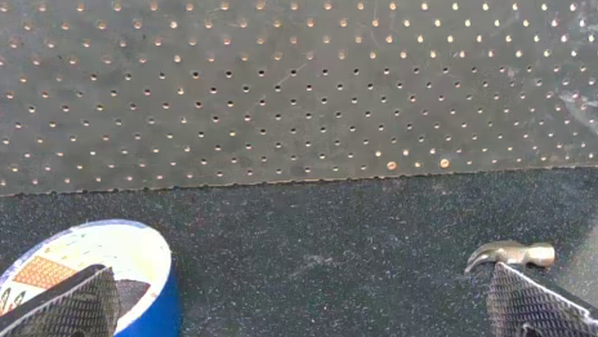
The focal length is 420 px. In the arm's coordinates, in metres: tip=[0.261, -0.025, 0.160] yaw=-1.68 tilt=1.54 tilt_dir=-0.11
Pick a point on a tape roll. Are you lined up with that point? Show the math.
Tape roll: pixel (147, 324)
Where the gripper would land if lowered straight down: below the picture
Error right in the picture ≈ -0.079 m
Error up in the picture ≈ 0.068 m
Picture right, in the arm's axes = (cos(yaw), sin(yaw)) = (cos(-1.68), sin(-1.68)) = (-0.109, -0.994)
Picture up, in the arm's axes = (-sin(yaw), cos(yaw)) = (0.994, -0.109)
Move = error right × picture right + error up × picture up = -0.079 × (-0.109, -0.994) + 0.068 × (0.994, -0.109) = (0.076, 0.071) m
New position = tip + move = (0.261, -0.025) + (0.076, 0.071) = (0.337, 0.046) m
Distance to move = √(0.076² + 0.071²) = 0.104 m
Lined up (within 0.02 m)? 0.104 ≥ 0.02, so no
